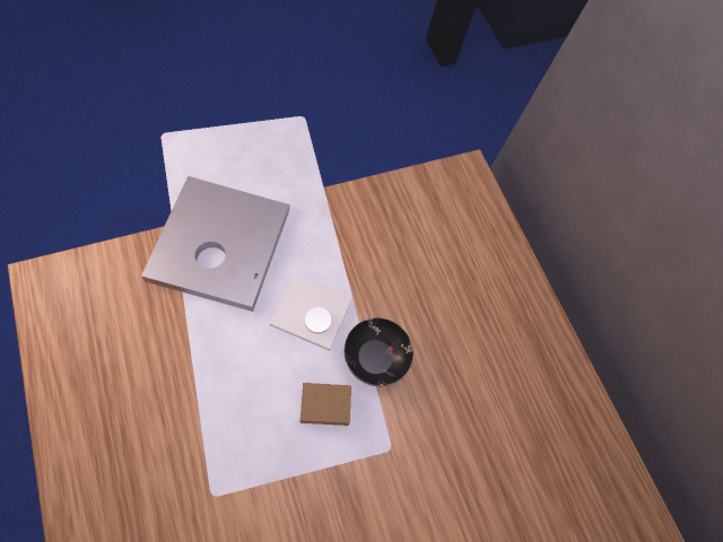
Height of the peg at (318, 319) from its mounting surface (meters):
0.009 metres
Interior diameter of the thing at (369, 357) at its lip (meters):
0.111 metres
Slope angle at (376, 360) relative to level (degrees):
0°
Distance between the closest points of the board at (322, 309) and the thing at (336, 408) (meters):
0.061 metres
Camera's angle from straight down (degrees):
25°
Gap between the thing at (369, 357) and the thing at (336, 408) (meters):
0.014 metres
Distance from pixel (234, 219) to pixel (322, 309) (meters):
0.226 metres
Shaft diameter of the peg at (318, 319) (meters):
0.044 metres
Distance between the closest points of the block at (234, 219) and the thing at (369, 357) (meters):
0.164 metres
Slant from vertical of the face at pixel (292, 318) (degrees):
90°
